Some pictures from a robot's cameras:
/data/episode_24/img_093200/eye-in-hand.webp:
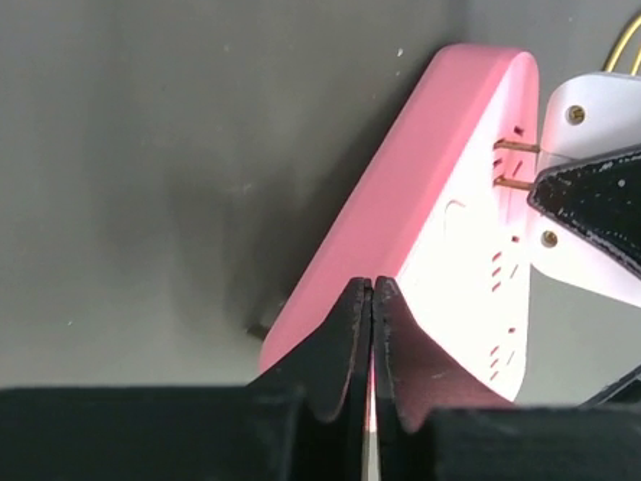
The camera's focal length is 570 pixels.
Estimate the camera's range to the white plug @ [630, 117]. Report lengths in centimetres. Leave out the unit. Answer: 14.8
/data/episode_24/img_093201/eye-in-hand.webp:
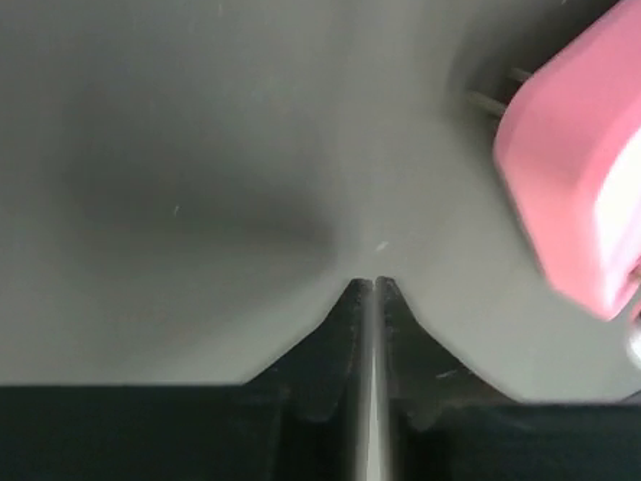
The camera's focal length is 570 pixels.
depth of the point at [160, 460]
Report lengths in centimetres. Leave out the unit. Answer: 3.3
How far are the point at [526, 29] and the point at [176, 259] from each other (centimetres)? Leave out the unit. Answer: 11.6
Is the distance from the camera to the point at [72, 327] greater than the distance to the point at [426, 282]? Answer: no
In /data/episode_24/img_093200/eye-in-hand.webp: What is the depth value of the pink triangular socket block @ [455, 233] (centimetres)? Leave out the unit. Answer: 16.7
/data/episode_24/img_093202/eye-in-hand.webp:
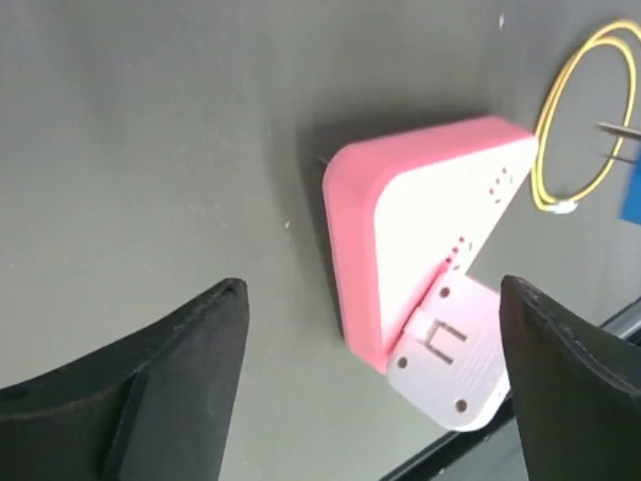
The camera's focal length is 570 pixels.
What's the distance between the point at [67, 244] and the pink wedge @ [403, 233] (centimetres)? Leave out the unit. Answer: 13.0
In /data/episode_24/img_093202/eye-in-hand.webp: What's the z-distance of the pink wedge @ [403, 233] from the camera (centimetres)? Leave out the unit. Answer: 24.2
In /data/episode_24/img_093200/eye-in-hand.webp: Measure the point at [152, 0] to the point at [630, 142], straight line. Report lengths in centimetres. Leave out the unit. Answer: 13.2
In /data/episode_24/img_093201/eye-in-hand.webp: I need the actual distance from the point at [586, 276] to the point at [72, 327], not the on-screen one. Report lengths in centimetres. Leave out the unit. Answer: 14.3
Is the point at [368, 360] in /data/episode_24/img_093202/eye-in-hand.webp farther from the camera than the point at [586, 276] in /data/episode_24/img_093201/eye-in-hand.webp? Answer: yes
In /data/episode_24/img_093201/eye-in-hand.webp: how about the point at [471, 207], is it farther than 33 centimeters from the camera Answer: no
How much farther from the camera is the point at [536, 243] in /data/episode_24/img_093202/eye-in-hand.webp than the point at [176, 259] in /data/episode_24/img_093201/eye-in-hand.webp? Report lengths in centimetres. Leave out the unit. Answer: 26.8
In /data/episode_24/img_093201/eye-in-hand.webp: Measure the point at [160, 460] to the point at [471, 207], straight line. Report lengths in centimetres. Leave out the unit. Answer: 16.2
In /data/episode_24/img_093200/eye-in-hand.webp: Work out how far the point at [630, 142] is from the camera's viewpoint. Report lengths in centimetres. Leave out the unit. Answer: 15.0
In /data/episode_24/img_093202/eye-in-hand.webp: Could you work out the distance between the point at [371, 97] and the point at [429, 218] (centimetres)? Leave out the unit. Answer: 6.2
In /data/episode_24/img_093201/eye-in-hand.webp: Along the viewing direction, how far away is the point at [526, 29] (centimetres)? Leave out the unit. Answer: 15.7
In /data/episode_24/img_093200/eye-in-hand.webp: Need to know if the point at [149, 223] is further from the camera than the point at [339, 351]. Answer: yes
